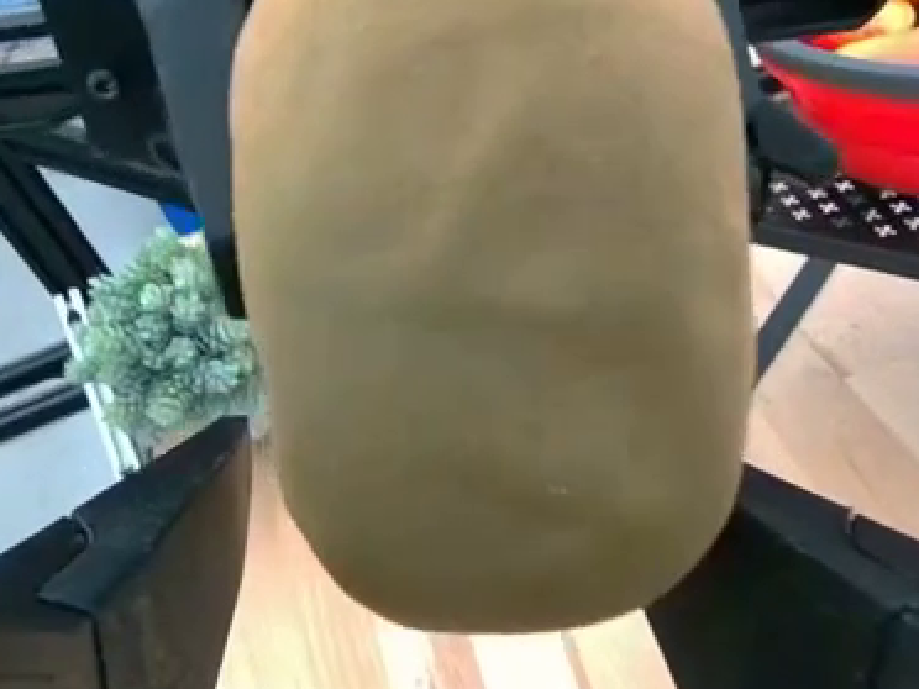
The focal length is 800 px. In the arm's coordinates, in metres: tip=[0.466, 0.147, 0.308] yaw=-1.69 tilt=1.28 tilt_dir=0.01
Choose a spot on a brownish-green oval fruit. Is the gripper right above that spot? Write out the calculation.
Brownish-green oval fruit: pixel (495, 230)
Where the gripper would land: (423, 448)
Gap right in the picture ≈ 0.020 m
Gap up in the picture ≈ -0.019 m, after correcting for the viewing angle (in raw pixels, the point is above the landing spot)
Picture right, in the arm's axes = (cos(yaw), sin(yaw)) = (cos(-1.69), sin(-1.69)) = (-0.119, -0.993)
Picture up, in the arm's axes = (-sin(yaw), cos(yaw)) = (0.993, -0.119)
Move = gap right × picture right + gap up × picture up = 0.020 × (-0.119, -0.993) + (-0.019) × (0.993, -0.119) = (-0.021, -0.018) m
New position = tip + move = (0.466, 0.147) + (-0.021, -0.018) = (0.445, 0.129) m
Length of the move = √((-0.021)² + (-0.018)²) = 0.028 m
Lined up (within 0.02 m)? 0.028 ≥ 0.02, so no
